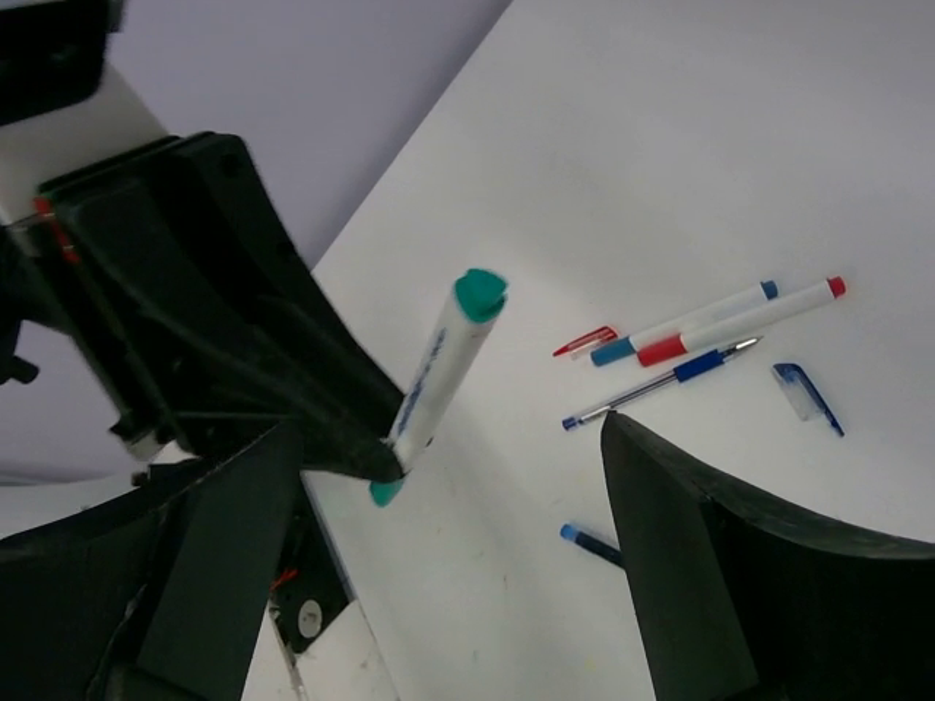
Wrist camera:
To grab the blue cap located at <618, 349>, should the operator jog the gripper to the right or left, as seen in the camera image?
Right.
Suppose a robot drags the blue cap located at <618, 349> a little to the left. Relative to the image, is that away from the centre or toward the centre?
Toward the centre.
